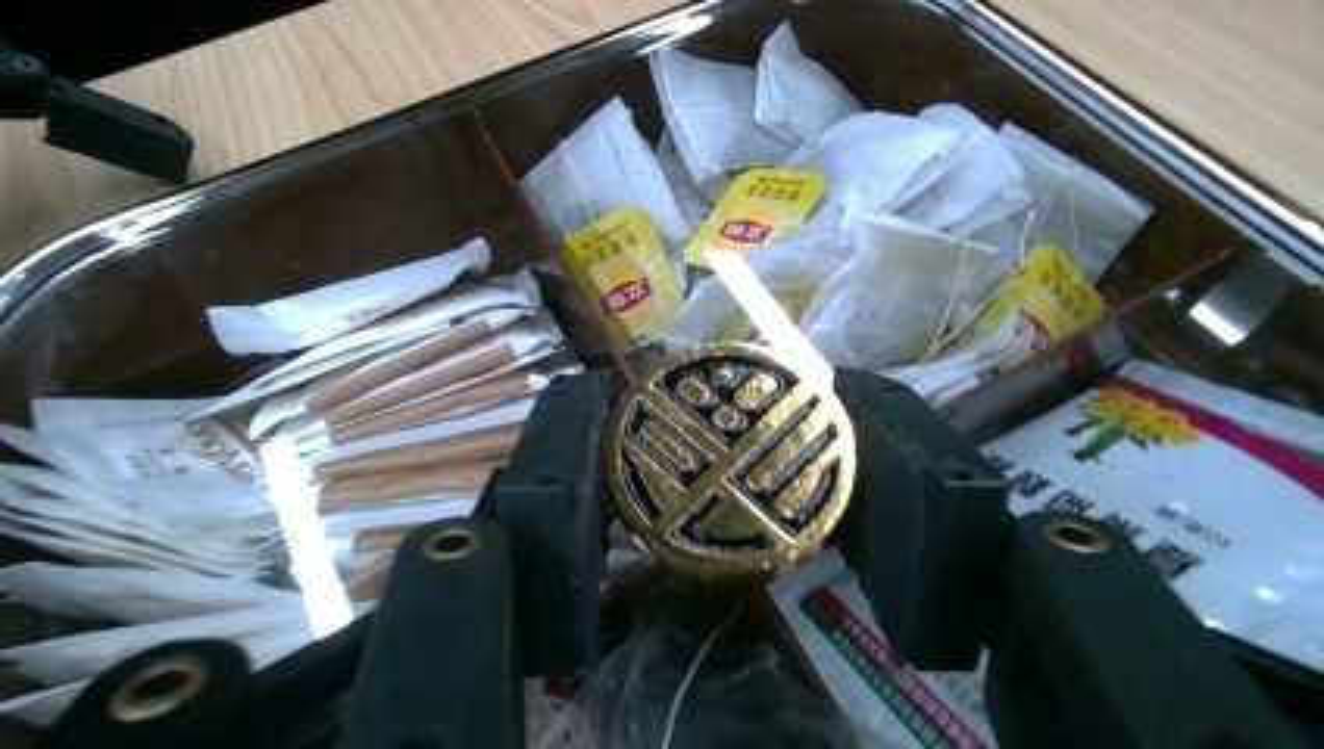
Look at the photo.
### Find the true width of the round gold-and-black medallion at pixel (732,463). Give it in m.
0.031 m

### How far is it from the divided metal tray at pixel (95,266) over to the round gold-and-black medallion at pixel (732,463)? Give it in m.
0.156 m

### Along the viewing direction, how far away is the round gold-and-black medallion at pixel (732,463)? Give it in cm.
8.6 cm

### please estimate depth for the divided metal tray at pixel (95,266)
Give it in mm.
152 mm

